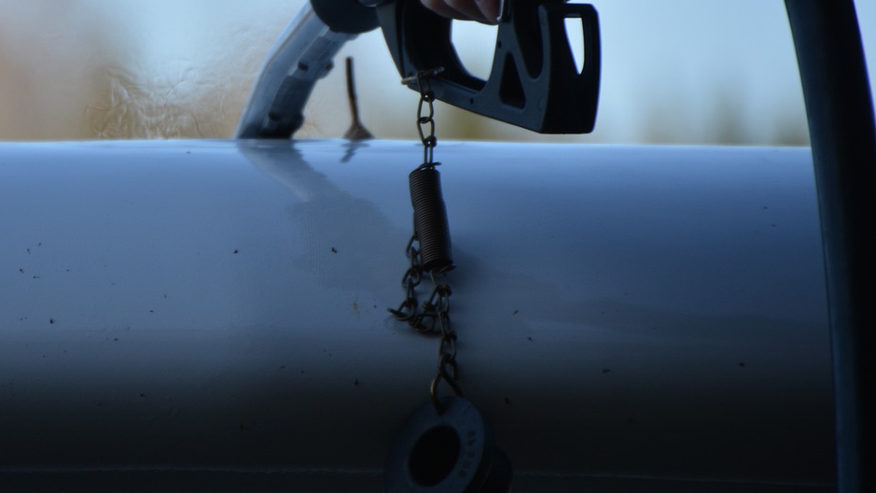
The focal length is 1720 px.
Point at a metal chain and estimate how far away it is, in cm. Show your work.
Pixel: (416, 272)
Edge pixels: (419, 74), (438, 411)
Size in pixels = √((438 − 419)² + (411 − 74)²) = 338 px
True size ≈ 17.1 cm
Depth = focal length × true size ÷ size in pixels = 1720 × 17.1 ÷ 338 = 87.0 cm
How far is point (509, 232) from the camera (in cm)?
92.5
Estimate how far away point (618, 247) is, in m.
0.908
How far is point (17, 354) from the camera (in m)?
0.877
